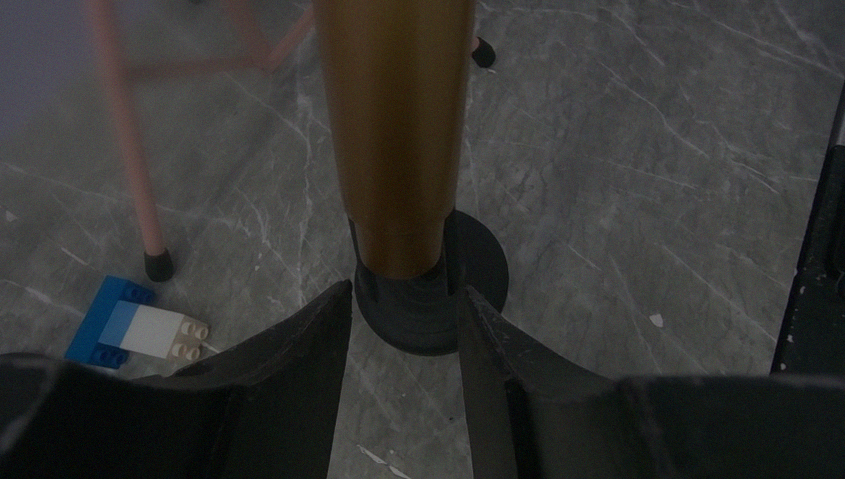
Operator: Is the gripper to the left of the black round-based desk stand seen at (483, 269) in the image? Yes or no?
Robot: yes
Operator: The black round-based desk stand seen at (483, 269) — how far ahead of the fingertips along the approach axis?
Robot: about 4.1 inches
